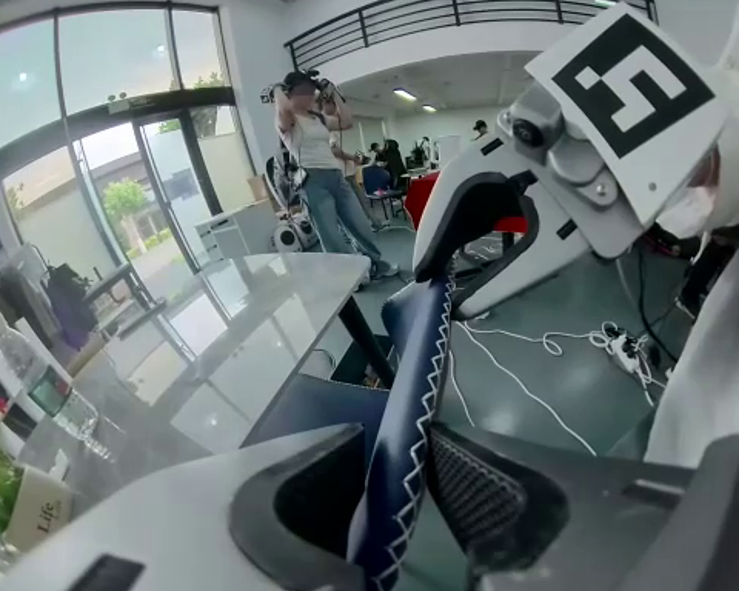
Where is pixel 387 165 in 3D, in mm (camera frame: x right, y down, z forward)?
(238, -1974, 3272)

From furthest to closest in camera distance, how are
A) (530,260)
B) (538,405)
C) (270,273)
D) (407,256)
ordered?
(407,256) > (538,405) > (270,273) > (530,260)

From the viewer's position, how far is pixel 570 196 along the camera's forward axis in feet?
0.284

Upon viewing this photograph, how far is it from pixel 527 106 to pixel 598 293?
6.186 ft

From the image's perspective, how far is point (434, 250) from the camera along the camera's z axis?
147mm

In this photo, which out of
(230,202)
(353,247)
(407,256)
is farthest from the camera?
(230,202)

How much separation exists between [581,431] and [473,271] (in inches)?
50.59

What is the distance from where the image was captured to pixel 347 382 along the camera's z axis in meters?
0.846

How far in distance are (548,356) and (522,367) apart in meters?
0.167

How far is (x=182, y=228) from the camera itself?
9.292ft

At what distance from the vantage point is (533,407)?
775 mm

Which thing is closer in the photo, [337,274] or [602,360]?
[337,274]

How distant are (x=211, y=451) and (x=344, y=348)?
1191 mm

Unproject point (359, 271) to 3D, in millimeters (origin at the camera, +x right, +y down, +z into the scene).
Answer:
(-19, -44, 429)

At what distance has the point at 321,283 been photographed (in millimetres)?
428

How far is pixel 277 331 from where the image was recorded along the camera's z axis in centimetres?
33.4

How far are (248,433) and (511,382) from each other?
1.071 meters

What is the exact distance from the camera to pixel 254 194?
3.601 m

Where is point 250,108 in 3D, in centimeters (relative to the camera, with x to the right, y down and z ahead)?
(-200.2, -305.3, 306.8)

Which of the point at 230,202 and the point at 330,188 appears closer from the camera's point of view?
the point at 330,188

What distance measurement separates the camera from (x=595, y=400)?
68.3 centimetres

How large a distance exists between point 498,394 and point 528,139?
1.058 m

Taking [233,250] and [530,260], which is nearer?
[530,260]
